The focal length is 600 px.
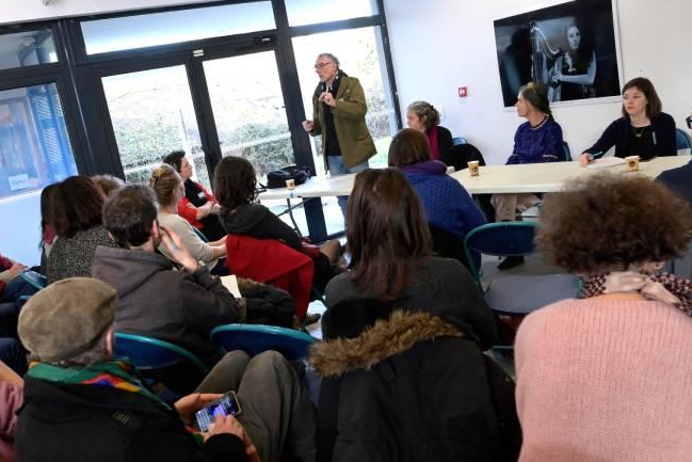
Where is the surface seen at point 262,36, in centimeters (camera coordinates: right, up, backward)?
(-85, 198, -606)

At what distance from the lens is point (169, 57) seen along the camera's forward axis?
5.55 m

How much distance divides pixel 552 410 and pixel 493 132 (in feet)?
18.2

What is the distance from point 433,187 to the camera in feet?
9.30

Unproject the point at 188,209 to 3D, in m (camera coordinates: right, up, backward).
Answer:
(-1.13, 0.15, -4.23)

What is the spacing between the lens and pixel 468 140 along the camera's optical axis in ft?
21.6

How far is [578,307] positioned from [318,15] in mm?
5968

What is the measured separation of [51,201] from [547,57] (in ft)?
14.9

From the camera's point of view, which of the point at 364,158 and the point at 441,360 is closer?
the point at 441,360

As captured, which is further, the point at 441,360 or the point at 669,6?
the point at 669,6

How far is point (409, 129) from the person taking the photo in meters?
3.02

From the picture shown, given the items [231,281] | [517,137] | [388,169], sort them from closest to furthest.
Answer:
[388,169], [231,281], [517,137]

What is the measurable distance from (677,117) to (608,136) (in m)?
1.11

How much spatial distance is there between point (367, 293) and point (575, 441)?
70 centimetres

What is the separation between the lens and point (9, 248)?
4.91 metres

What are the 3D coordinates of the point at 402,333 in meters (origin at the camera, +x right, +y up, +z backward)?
(0.13, -0.23, -1.37)

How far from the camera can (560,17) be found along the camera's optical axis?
5.41 meters

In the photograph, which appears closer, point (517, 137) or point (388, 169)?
point (388, 169)

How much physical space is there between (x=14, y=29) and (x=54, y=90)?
566 mm

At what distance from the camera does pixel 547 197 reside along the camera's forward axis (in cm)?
142

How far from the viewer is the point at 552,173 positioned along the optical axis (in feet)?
11.3

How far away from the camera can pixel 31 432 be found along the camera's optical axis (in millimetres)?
1231

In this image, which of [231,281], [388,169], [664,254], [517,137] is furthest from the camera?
[517,137]
